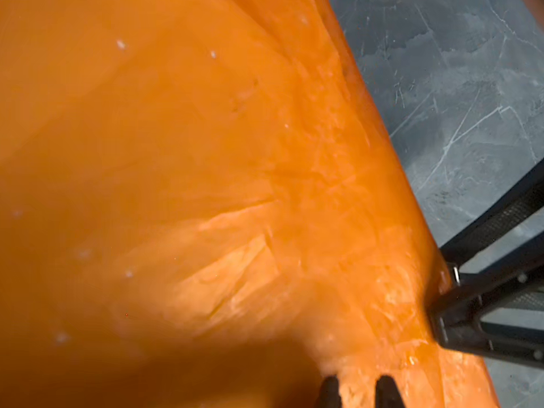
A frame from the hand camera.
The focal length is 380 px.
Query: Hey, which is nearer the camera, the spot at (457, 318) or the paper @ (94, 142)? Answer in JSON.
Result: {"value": "paper @ (94, 142)"}
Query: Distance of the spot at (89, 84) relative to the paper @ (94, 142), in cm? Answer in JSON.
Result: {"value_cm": 1.1}
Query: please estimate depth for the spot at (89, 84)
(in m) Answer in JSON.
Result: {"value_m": 0.084}
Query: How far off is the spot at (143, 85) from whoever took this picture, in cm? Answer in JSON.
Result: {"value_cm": 8.8}
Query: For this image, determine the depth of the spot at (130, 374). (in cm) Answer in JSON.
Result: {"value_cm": 9.0}
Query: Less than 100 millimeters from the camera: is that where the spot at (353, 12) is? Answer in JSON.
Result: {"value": false}
